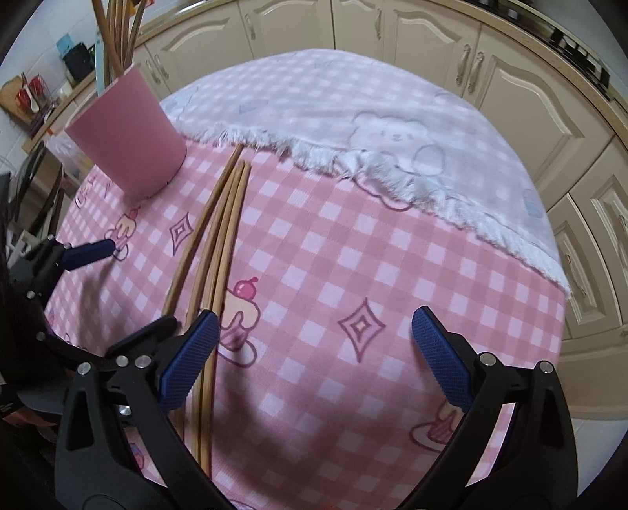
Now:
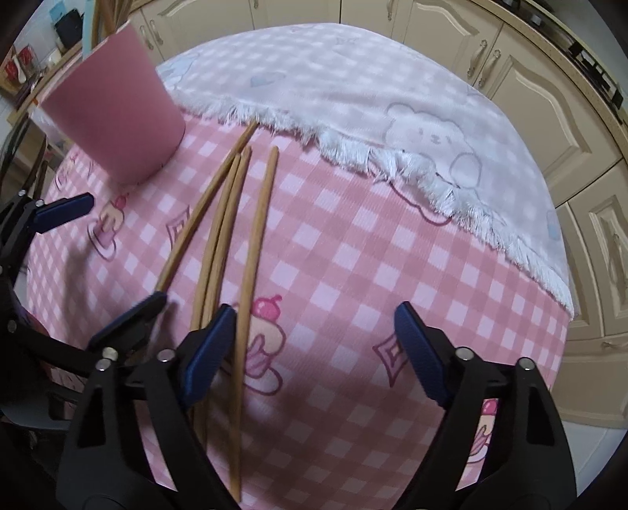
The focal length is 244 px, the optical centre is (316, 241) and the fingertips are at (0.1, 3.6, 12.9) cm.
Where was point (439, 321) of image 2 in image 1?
[406, 297]
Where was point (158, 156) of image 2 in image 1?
[164, 175]
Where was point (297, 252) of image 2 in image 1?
[271, 242]
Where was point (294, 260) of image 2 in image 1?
[269, 248]
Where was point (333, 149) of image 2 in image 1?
[302, 157]
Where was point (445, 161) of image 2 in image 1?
[407, 155]
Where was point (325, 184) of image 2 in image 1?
[296, 186]
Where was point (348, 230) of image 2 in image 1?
[315, 221]
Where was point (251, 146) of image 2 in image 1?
[242, 163]
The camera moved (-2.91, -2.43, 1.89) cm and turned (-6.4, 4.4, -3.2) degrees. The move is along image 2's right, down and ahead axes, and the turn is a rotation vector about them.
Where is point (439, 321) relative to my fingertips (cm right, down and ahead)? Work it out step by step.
In image 1: (406, 297)
Lens distortion: too large to triangulate
Depth by eye ≈ 11.6 cm
Right of the camera ≈ 6.8 cm
Down from the camera ≈ 4.4 cm
From the fingertips = (right, down, depth) − fingertips = (6.8, 4.4, 11.6) − (0.1, 3.6, 12.9) = (6.7, 0.8, -1.3) cm
Would the fingertips close on that exact spot? no
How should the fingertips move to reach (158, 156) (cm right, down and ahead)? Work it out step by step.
In image 1: (164, 175)
Lens distortion: significant, but it mostly cancels in the depth
With the camera's turn undone = (164, 175) rotated by (6.4, -4.4, 3.2) degrees = (135, 130)
Disparity in y = 130 − 156 = -26 px
Pixels from centre = 130 − 241 = -111 px
Depth = (focal length × move down − pixels from centre × move ahead) / disparity = (244 × (-2.43) − (-111) × 1.89) / (-26) = (-592.92 − (-209.79)) / (-26) = -383.13 / (-26) = 14.7 cm
Right of the camera ≈ -11.9 cm
Down from the camera ≈ -6.4 cm
From the fingertips = (right, down, depth) − fingertips = (-11.9, -6.4, 14.7) − (0.1, 3.6, 12.9) = (-12.0, -10.0, 1.8) cm
Would the fingertips close on that exact spot? no
